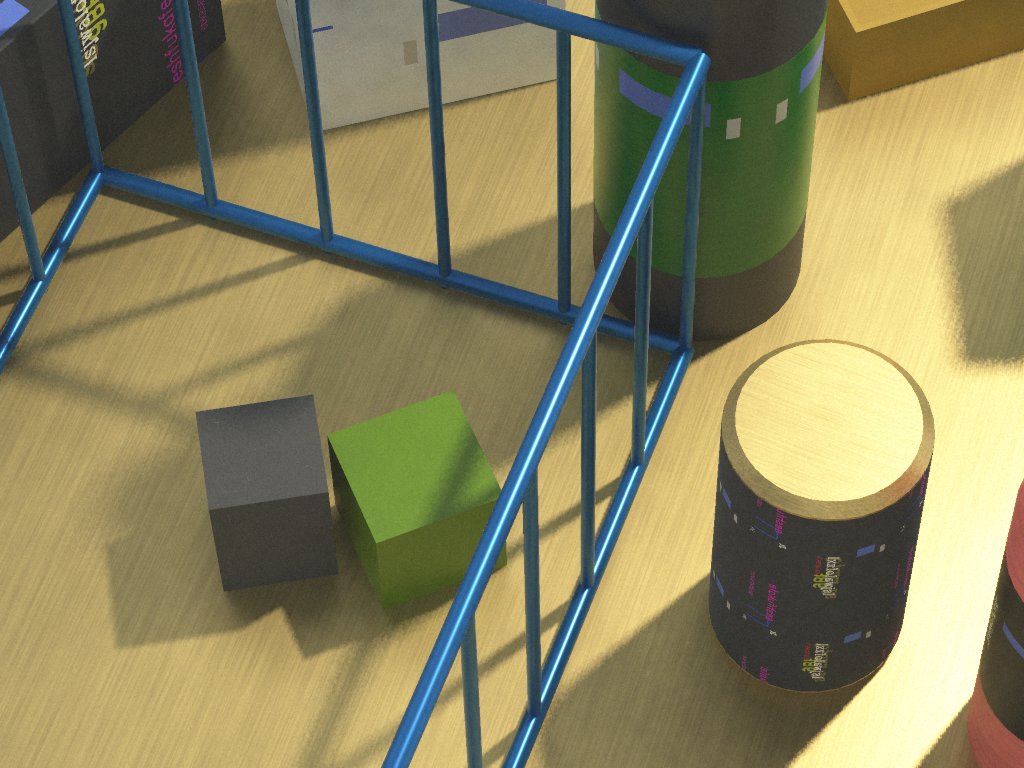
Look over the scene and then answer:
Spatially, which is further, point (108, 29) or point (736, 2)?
point (108, 29)

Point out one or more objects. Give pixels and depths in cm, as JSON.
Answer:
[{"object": "block", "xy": [267, 492], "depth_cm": 107.8}, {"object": "cube", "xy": [413, 496], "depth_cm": 108.7}]

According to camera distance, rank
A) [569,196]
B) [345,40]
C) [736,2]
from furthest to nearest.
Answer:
[345,40] → [569,196] → [736,2]

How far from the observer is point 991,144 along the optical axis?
4.000ft

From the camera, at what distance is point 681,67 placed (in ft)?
3.425

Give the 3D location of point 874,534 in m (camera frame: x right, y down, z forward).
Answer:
(0.112, 0.046, 1.009)

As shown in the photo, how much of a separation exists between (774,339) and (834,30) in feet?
0.420

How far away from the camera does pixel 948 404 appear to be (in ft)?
3.797

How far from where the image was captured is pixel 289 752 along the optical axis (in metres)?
1.087

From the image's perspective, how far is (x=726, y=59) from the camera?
1.038 metres

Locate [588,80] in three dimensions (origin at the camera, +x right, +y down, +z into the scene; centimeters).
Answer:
(2.9, -11.5, 123.9)

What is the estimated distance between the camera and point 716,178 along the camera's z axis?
109.1 cm

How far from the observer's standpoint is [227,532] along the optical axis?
1.089 meters

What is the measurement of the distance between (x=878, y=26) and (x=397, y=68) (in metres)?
0.177

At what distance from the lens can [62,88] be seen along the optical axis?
1.176m

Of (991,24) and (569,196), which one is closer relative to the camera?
(569,196)

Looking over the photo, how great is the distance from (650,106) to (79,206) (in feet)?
0.802

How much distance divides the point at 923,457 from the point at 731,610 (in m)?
0.101
